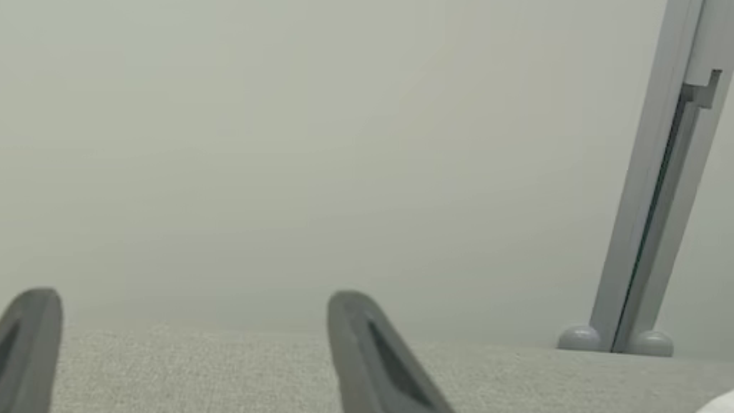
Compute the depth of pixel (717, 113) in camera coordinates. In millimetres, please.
709 mm.

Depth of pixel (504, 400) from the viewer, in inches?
15.6 in.

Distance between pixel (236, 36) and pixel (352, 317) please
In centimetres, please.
59.9 cm.

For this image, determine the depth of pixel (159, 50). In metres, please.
0.658 m.

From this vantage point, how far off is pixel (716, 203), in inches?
29.0 in.

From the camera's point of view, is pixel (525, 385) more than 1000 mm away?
No.

